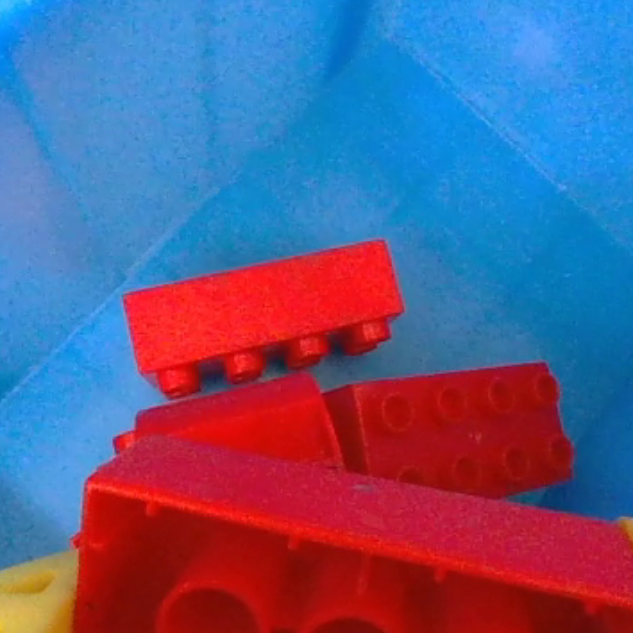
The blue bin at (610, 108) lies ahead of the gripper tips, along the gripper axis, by 4 in.
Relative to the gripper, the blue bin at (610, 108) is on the right.
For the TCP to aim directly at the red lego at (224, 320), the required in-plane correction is 1 in left and 0 in up.
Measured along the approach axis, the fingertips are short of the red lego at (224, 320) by 3 in.
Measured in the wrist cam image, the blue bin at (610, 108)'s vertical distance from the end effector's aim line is 2 in up.
